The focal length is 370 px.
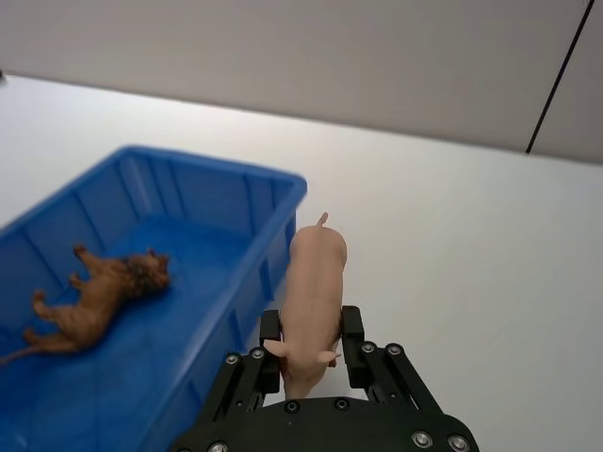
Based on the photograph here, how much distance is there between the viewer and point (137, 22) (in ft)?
1.718

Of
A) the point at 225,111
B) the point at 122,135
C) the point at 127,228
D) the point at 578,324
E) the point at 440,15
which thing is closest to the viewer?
the point at 578,324

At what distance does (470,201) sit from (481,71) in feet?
0.504

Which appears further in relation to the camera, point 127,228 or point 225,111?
point 225,111

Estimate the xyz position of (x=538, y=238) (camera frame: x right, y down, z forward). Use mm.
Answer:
(218, 11, 337)

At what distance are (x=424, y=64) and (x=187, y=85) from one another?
34.4cm

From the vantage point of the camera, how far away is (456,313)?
11.07 inches

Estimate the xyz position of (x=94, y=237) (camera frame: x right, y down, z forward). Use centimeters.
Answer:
(-17.3, 0.9, 31.0)

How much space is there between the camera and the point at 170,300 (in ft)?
0.956

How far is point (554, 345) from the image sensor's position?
0.259 metres

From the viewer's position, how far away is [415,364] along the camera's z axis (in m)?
0.250

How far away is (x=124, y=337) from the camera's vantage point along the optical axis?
0.267 metres

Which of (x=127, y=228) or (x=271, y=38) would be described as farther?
(x=271, y=38)

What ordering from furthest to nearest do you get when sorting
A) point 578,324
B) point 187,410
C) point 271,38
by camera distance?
point 271,38, point 578,324, point 187,410

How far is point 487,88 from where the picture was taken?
0.420 metres

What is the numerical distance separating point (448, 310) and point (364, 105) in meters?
0.305

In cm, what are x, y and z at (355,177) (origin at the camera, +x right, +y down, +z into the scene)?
(6.2, -5.5, 41.7)

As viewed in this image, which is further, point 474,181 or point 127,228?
point 474,181

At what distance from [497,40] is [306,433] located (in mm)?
436

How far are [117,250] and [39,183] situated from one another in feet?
0.607

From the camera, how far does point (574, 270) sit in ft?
1.013

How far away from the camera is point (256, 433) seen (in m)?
0.103

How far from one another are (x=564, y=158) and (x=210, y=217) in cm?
41.0
